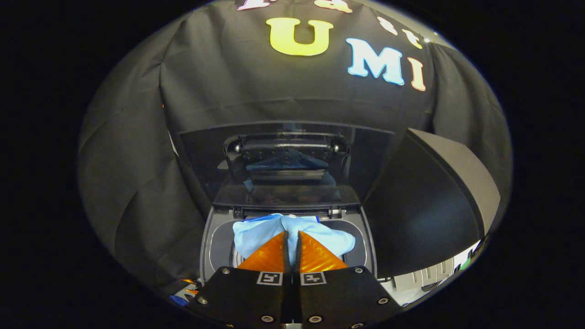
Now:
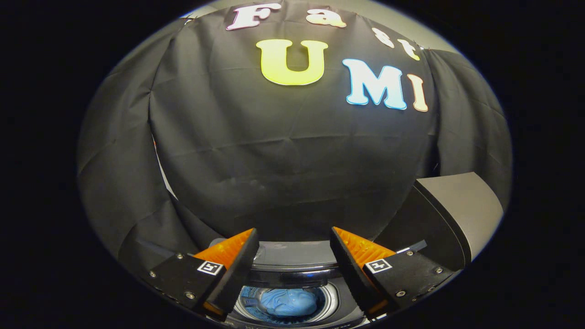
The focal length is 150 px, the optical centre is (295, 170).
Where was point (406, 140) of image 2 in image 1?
[402, 113]
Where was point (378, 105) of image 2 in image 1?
[377, 78]
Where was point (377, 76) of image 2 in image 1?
[378, 54]
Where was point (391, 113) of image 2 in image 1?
[389, 86]
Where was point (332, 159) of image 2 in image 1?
[331, 120]
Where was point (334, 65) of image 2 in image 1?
[338, 42]
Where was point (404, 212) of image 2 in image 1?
[394, 158]
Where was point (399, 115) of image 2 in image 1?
[396, 89]
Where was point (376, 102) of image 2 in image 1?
[376, 75]
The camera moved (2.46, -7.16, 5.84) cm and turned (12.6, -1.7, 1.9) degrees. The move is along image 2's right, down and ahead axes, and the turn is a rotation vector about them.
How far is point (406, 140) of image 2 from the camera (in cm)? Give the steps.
In image 1: (402, 113)
Lens distortion: too large to triangulate
Estimated depth ≈ 66.0 cm
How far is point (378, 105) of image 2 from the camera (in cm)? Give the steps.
In image 1: (377, 78)
Lens distortion: too large to triangulate
Estimated depth ≈ 56.5 cm
